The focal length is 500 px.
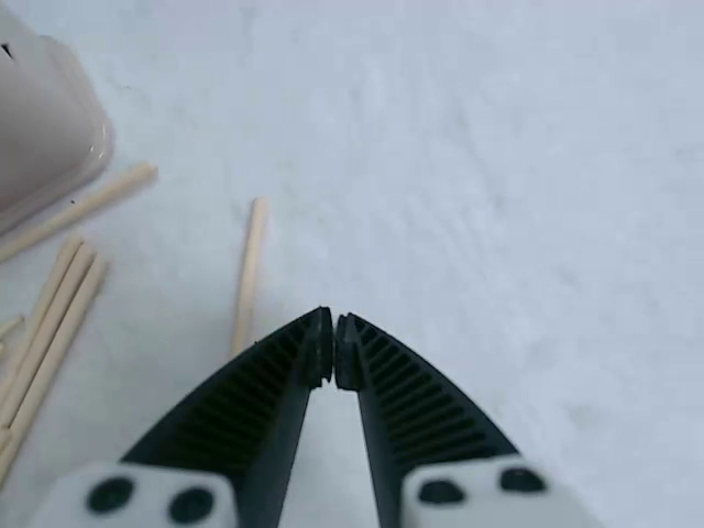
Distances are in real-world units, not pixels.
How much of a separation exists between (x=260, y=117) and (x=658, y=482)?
20.2 cm

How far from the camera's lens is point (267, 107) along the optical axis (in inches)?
8.41

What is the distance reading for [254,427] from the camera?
92 millimetres

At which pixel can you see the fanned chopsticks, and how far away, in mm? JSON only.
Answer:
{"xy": [51, 330], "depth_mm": 207}

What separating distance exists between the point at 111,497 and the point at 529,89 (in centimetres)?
19.5

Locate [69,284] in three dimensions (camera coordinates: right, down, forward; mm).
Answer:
(-115, 12, 210)

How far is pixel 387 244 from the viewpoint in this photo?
0.196 metres

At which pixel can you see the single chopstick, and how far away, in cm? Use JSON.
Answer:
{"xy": [246, 276], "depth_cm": 20.0}

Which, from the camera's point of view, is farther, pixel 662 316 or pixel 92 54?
pixel 92 54

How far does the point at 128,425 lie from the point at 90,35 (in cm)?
17.6

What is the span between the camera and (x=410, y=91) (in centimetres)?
20.6

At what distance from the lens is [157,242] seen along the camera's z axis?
209 millimetres

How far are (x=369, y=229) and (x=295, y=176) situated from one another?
38mm

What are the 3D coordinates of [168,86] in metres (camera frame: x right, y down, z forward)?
(-0.078, -0.075, 0.222)

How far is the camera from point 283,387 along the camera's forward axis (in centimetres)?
10.5

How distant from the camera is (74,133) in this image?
19.9 cm

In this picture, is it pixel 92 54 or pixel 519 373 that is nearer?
pixel 519 373

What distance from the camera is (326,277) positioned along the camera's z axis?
19.7cm
